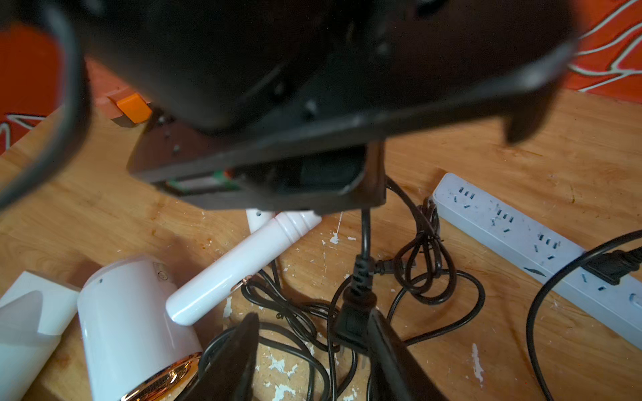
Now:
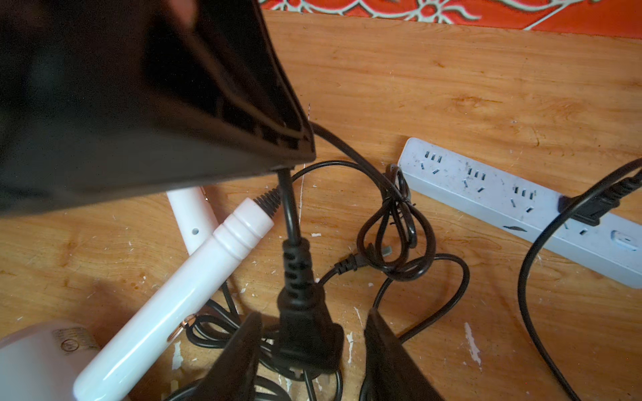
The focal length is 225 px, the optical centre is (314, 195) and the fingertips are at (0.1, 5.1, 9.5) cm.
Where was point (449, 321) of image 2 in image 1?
[458, 338]
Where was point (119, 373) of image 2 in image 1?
[196, 305]
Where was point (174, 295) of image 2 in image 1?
[237, 260]
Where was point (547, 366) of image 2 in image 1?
[545, 400]
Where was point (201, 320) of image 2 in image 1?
[251, 284]
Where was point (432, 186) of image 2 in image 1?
[462, 218]
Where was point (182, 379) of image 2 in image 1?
[229, 326]
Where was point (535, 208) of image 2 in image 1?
[557, 257]
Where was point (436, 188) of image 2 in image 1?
[465, 221]
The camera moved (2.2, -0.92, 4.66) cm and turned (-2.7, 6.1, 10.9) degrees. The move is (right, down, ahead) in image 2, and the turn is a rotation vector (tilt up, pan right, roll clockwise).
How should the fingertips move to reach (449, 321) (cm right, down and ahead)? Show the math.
Match in image 1: (458, 338)
Lens distortion: small, but non-square pixels can throw off triangulation
Depth ≈ 19.9 cm
Right of the camera ≈ 12.0 cm
Down from the camera ≈ 10.4 cm
Offset = (right, down, depth) - fingertips = (12.0, 10.4, 19.9) - (0.1, 5.1, 9.5) = (11.9, 5.3, 10.4) cm
Is that point where the fingertips would close? no
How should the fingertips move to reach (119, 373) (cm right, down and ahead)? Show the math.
Match in image 1: (196, 305)
Lens distortion: small
Corrected for the turn = (196, 305) rotated by (2.7, -6.1, -10.9) degrees = (191, 321)
Shift in x = 191 - 119 = 72 px
Pixels from centre = 191 - 314 = -123 px
Depth = (focal length · move right - pixels from centre · move ahead) / shift = (225 · 2.2 - (-123) · 4.66) / 72 = (495 - (-573.18)) / 72 = 1068.18 / 72 = 14.8 cm
Right of the camera ≈ -12.8 cm
Down from the camera ≈ 10.9 cm
Offset = (right, down, depth) - fingertips = (-12.8, 10.9, 14.8) - (0.1, 5.1, 9.5) = (-12.9, 5.8, 5.3) cm
Is that point where the fingertips would close? no
